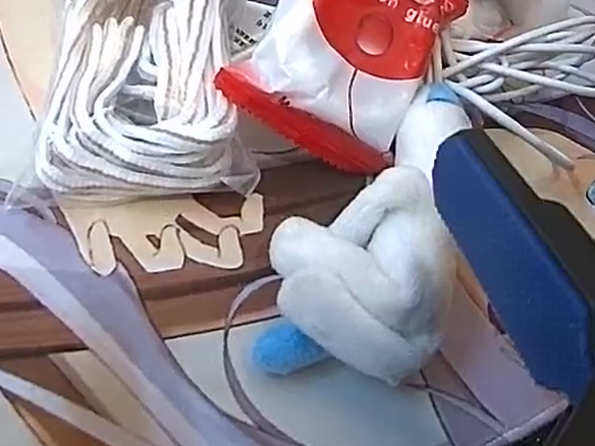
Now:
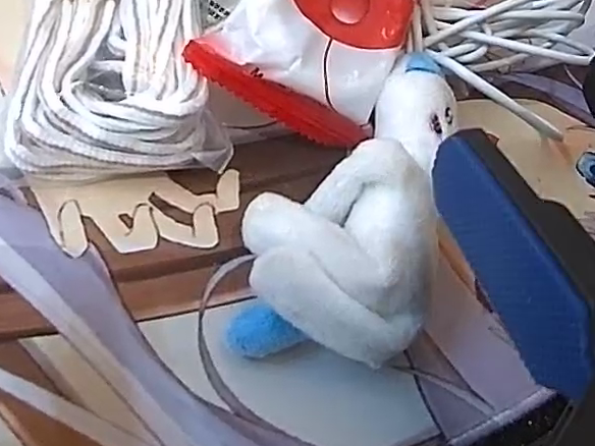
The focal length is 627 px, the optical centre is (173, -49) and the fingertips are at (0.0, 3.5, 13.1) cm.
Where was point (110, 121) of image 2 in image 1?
[141, 145]
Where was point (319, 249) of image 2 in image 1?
[344, 271]
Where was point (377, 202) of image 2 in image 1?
[399, 227]
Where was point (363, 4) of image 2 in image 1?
[387, 36]
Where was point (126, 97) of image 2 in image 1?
[158, 122]
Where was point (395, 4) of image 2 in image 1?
[418, 36]
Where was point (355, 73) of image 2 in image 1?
[378, 103]
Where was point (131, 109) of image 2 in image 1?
[163, 133]
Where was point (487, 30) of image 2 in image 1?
[504, 62]
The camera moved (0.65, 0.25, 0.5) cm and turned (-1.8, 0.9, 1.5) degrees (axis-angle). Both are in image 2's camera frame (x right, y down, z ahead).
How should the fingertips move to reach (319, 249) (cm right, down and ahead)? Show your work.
Same point in image 1: (344, 271)
Lens distortion: too large to triangulate
Estimated depth ≈ 11.2 cm
Right of the camera ≈ 2.9 cm
Down from the camera ≈ 5.9 cm
From the fingertips = (right, down, depth) − fingertips = (2.9, 5.9, 11.2) − (0.0, 3.5, 13.1) = (2.9, 2.4, -1.9) cm
Would the fingertips close on that exact spot? no
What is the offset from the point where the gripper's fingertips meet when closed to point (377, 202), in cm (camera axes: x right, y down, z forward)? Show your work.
Same point in image 1: (399, 227)
Lens distortion: too large to triangulate
Estimated depth ≈ 12.3 cm
Right of the camera ≈ 4.4 cm
Down from the camera ≈ 5.4 cm
From the fingertips = (right, down, depth) − fingertips = (4.4, 5.4, 12.3) − (0.0, 3.5, 13.1) = (4.4, 1.9, -0.8) cm
Would the fingertips close on that exact spot? maybe
